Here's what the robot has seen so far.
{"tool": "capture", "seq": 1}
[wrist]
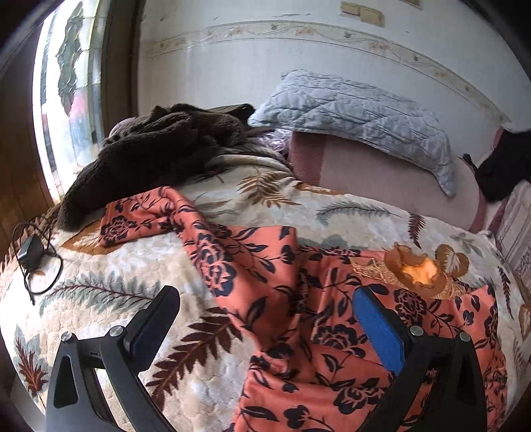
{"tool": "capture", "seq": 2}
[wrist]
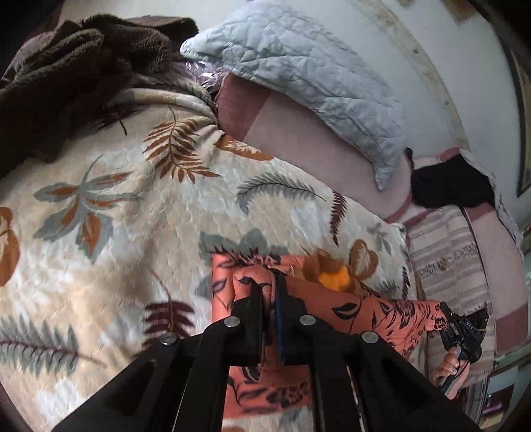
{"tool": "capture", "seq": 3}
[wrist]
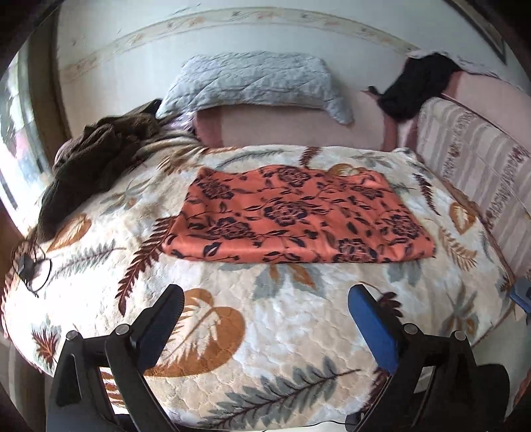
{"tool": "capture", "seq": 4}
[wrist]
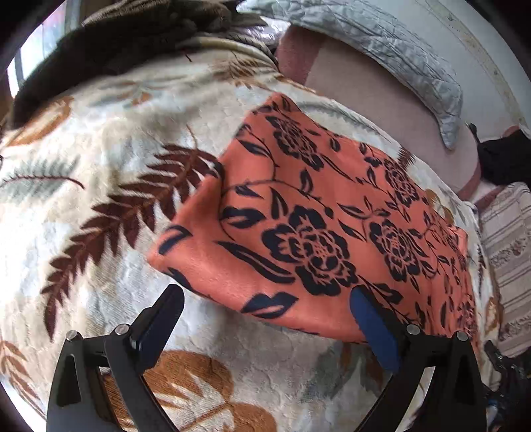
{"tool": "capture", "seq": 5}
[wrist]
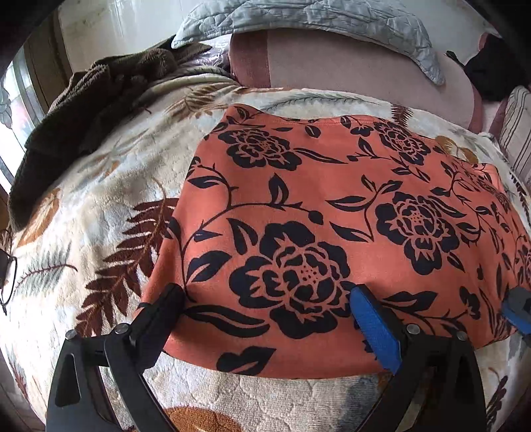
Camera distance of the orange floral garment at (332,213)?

approx. 5.3 inches

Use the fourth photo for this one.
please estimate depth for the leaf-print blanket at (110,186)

approx. 5.1 inches

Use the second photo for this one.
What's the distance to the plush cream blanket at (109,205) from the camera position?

approx. 7.9 inches

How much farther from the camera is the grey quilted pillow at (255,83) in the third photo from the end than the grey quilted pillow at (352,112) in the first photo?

3.5 inches

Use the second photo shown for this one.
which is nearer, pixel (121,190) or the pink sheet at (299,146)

pixel (121,190)

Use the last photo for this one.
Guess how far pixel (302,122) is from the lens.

approx. 9.0 inches

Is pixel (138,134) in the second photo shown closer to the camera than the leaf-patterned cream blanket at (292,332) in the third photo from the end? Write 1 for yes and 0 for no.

0

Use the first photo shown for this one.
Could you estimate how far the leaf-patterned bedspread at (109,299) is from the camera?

approx. 7.6 inches

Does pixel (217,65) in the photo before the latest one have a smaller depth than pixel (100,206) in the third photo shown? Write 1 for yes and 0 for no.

1

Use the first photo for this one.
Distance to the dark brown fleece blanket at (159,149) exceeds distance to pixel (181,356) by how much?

approx. 8.9 inches

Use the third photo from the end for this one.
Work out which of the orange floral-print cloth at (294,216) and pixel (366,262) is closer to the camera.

pixel (366,262)

